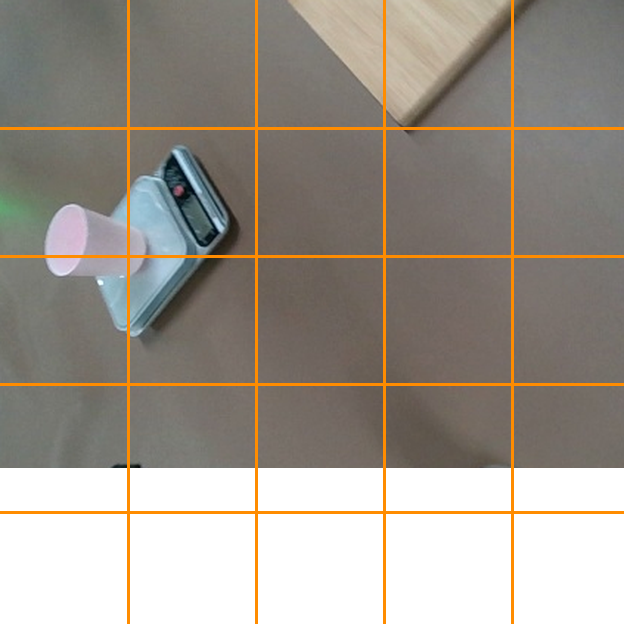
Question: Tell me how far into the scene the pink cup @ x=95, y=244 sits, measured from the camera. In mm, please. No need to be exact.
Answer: about 610 mm

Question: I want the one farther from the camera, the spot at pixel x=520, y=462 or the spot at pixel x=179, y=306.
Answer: the spot at pixel x=179, y=306

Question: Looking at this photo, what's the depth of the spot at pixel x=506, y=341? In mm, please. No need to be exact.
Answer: about 438 mm

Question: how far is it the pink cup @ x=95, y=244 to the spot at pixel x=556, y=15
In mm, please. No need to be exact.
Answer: about 489 mm

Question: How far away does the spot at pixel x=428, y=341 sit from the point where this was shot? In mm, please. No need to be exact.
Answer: about 480 mm

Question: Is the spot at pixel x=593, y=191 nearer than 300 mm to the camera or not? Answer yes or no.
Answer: no

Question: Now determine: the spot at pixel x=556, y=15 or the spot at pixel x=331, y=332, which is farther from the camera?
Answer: the spot at pixel x=331, y=332

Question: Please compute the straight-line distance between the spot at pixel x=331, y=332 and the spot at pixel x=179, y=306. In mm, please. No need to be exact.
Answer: about 225 mm

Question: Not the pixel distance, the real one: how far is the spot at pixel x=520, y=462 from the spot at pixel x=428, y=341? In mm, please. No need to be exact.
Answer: about 121 mm

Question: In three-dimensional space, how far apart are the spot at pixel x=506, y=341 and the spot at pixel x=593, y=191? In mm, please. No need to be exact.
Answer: about 133 mm

